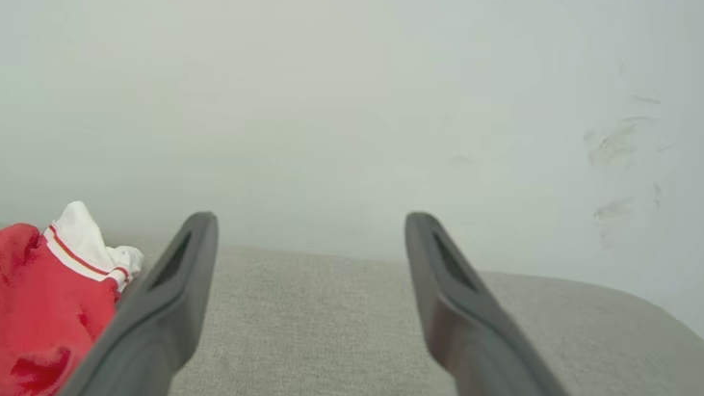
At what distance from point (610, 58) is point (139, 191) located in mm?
626

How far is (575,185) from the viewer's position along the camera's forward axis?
64.0cm

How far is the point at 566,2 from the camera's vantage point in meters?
0.565

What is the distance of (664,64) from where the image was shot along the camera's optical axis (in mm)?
592

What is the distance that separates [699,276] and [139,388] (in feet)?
2.671

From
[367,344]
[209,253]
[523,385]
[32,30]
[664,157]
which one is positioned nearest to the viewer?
[523,385]

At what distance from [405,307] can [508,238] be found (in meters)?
0.312

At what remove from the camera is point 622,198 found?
2.127 feet

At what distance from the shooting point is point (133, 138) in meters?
0.604

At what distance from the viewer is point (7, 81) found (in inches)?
22.64

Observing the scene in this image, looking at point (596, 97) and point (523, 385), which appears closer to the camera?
point (523, 385)

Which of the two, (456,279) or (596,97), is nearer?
(456,279)

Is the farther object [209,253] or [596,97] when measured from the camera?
[596,97]

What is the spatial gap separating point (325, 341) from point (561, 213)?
438 millimetres

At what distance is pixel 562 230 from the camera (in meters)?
0.661

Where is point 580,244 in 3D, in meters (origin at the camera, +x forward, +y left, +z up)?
(0.669, -0.310, -0.063)

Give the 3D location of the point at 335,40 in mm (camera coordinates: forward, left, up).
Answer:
(570, 20, 191)

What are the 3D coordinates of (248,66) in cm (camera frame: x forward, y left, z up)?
(57.7, 12.9, 16.6)

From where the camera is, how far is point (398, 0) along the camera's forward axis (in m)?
0.558

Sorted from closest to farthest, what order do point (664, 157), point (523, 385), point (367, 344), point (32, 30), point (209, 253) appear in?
point (523, 385) → point (209, 253) → point (367, 344) → point (32, 30) → point (664, 157)

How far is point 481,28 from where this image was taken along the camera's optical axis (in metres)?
0.572

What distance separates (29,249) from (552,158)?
60.0 centimetres

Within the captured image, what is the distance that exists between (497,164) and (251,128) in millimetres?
322
